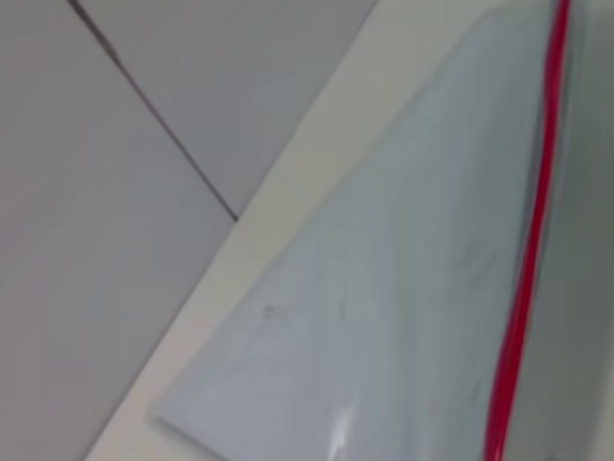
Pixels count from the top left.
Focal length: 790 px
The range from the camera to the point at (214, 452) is 400 millimeters.
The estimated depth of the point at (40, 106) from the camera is 379 millimeters.
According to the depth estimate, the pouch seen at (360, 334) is 416 millimeters from the camera.
